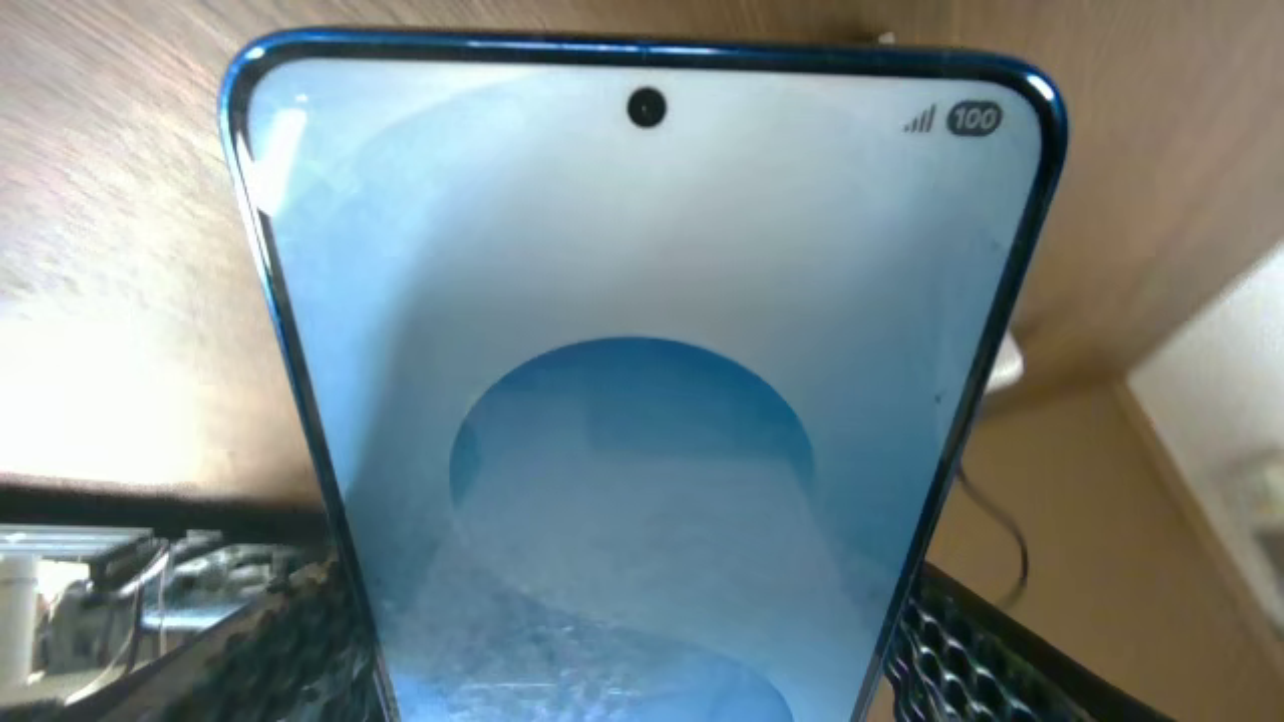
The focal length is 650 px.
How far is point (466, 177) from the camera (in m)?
0.064
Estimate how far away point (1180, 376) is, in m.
0.701
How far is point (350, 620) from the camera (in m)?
0.090
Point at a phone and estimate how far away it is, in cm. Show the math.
Position in the image: (645, 259)
Endpoints: (288, 371), (980, 394)
Span in the image = √((980 - 288)² + (394 - 371)²) = 692 px
Actual span ≈ 7.9 cm
Distance = focal length × actual span / span in the image = 650 × 7.9 / 692 = 7.4 cm
